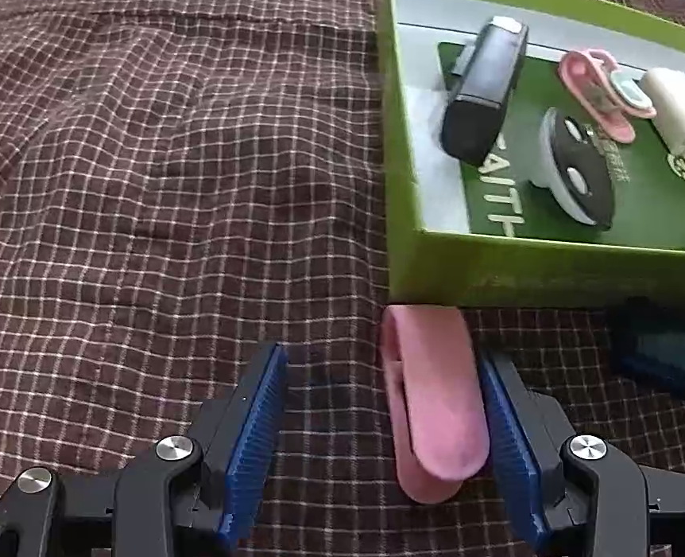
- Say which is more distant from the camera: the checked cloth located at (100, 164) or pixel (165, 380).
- The checked cloth located at (100, 164) sits farther back.
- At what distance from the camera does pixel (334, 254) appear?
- Roughly 5.6 inches from the viewpoint.
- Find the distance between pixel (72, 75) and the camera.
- It's about 6.9 inches away.
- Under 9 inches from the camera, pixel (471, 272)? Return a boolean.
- True
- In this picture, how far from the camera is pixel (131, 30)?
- Maybe 7.4 inches.
